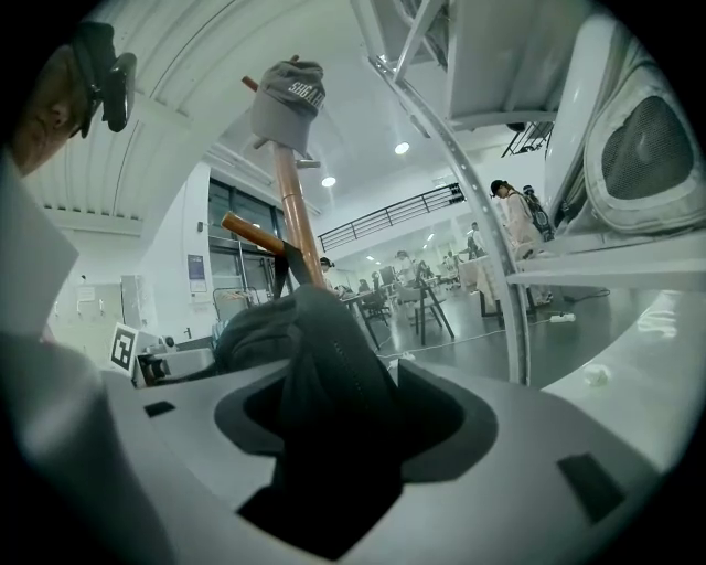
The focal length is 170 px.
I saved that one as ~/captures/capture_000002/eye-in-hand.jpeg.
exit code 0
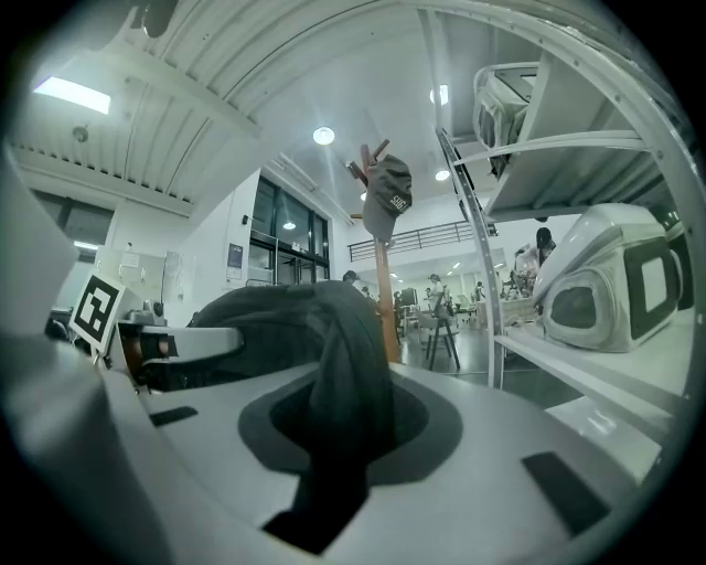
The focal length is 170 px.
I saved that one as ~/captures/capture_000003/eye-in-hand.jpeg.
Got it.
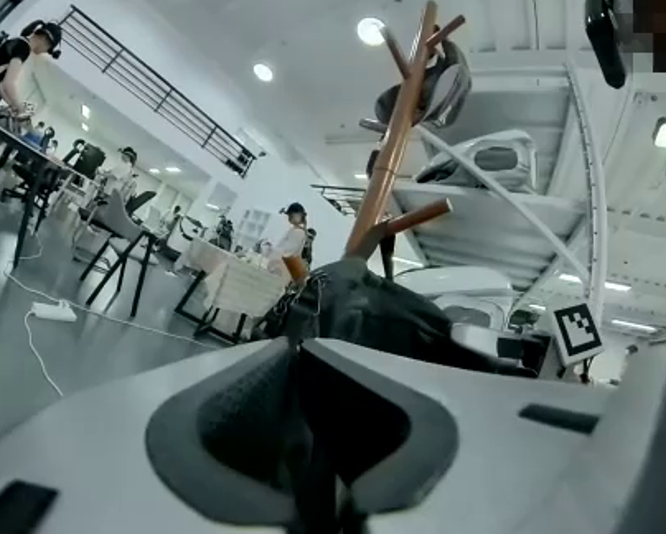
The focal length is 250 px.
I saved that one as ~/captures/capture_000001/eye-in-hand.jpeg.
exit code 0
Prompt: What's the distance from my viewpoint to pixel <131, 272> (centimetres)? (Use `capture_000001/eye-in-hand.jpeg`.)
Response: 216

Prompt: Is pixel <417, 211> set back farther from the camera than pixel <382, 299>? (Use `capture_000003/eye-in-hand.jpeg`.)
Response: yes

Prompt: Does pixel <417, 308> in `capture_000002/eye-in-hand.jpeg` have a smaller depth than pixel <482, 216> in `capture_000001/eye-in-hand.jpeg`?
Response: no

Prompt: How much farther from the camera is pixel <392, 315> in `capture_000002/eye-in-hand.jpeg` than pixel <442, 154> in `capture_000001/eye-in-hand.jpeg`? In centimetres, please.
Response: 263

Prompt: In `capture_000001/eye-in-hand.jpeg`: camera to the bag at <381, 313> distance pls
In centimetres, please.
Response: 25

